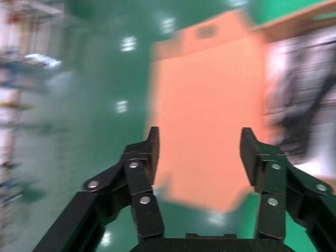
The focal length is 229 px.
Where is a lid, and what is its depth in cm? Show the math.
Location: (200, 120)
Opposite edges: (205, 21), (213, 210)
Span in pixels = √((213 - 205)² + (210 - 21)²) = 189 px
Real span ≈ 37.4 cm
Depth = focal length × real span / span in pixels = 229 × 37.4 / 189 = 45.3 cm
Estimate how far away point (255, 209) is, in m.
0.369
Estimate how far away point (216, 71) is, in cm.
45.3
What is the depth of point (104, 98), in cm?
83.7
